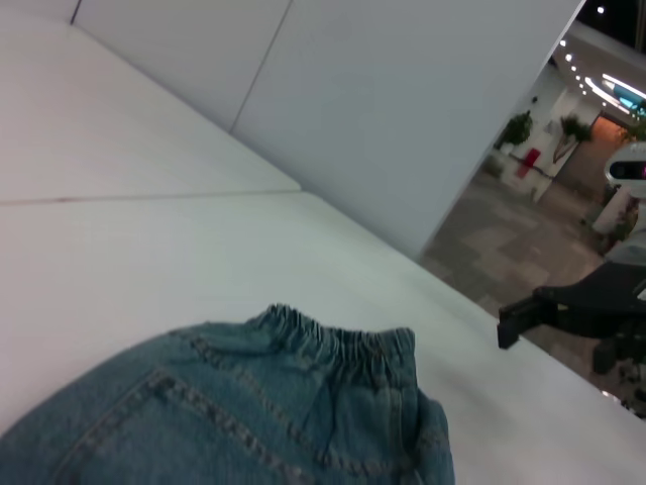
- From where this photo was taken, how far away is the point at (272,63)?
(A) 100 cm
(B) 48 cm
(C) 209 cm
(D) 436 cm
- (A)
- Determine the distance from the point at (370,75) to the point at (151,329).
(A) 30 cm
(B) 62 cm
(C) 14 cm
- (B)
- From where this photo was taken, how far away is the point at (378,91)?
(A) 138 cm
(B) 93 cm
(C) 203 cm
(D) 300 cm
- (B)
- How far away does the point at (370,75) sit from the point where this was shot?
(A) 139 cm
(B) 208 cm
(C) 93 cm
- (C)
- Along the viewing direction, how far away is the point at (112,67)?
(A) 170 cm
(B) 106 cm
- (B)
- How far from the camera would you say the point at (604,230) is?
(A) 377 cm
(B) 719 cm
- (B)
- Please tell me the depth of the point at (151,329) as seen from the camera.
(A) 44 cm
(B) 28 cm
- (A)
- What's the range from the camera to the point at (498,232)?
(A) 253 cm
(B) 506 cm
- (B)
